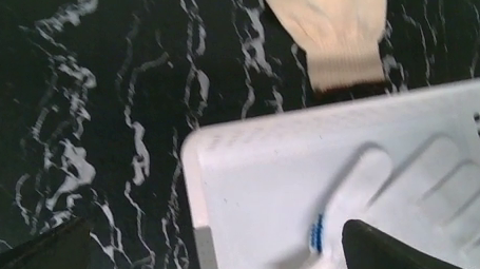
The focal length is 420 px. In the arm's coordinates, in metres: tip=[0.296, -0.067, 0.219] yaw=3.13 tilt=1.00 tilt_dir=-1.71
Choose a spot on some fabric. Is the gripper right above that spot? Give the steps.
Fabric: at (438, 204)
Going straight down, the gripper lands at: (173, 226)
Gap right in the picture ≈ 0.236 m
Gap up in the picture ≈ 0.019 m
Picture right, in the arm's axes = (cos(yaw), sin(yaw)) = (cos(3.13), sin(3.13)) = (-1.000, 0.012)
Picture up, in the arm's axes = (-sin(yaw), cos(yaw)) = (-0.012, -1.000)
Move = gap right · picture right + gap up · picture up = 0.236 · (-1.000, 0.012) + 0.019 · (-0.012, -1.000) = (-0.236, -0.016) m
Goal = tip + move = (0.296, -0.067) + (-0.236, -0.016) = (0.060, -0.083) m
Distance to move = √((-0.236)² + (-0.016)²) = 0.237 m
Lined up (within 0.02 m)? 0.237 ≥ 0.02, so no
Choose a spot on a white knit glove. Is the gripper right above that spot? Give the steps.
White knit glove: at (332, 10)
Going straight down, the gripper lands at: (173, 226)
Gap right in the picture ≈ 0.145 m
Gap up in the picture ≈ 0.200 m
Picture right, in the arm's axes = (cos(yaw), sin(yaw)) = (cos(3.13), sin(3.13)) = (-1.000, 0.012)
Picture up, in the arm's axes = (-sin(yaw), cos(yaw)) = (-0.012, -1.000)
Move = gap right · picture right + gap up · picture up = 0.145 · (-1.000, 0.012) + 0.200 · (-0.012, -1.000) = (-0.147, -0.198) m
Goal = tip + move = (0.296, -0.067) + (-0.147, -0.198) = (0.149, -0.265) m
Distance to move = √((-0.147)² + (-0.198)²) = 0.247 m
Lined up (within 0.02 m)? 0.247 ≥ 0.02, so no
